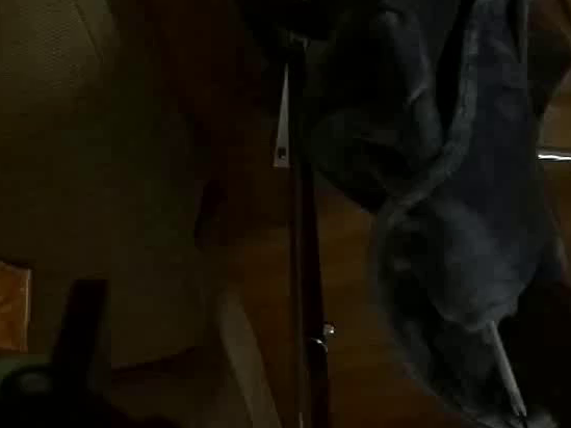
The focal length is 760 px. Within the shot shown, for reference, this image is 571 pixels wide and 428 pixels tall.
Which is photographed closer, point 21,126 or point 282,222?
point 21,126

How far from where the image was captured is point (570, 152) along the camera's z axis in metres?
1.281

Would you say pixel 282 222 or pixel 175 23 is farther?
pixel 282 222

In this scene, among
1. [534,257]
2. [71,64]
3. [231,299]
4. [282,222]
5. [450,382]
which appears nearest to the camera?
[534,257]

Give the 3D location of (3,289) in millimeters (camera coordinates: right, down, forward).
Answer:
(-316, 85, 821)

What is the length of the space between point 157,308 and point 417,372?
1.322ft

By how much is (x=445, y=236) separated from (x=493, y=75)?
0.144m

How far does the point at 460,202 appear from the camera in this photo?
0.474 meters

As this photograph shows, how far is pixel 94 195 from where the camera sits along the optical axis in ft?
2.589

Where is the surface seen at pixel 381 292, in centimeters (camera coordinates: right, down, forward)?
(6.2, 5.3, 52.9)

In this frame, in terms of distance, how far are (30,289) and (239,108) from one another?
0.530 m

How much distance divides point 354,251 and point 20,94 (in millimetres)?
796

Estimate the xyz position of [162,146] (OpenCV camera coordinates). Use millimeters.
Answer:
(-145, -79, 887)

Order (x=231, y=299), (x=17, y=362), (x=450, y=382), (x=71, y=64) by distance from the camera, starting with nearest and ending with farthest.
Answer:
1. (x=450, y=382)
2. (x=71, y=64)
3. (x=17, y=362)
4. (x=231, y=299)

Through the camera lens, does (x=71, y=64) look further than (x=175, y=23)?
No

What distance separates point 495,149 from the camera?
1.631ft

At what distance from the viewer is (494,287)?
484mm

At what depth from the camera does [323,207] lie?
1350mm

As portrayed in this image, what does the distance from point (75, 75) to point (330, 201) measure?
2.225 ft

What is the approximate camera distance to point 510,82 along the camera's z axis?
56.7 centimetres

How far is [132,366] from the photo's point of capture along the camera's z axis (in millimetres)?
952

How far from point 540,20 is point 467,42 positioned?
2.087 feet

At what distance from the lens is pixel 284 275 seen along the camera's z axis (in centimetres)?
142.6
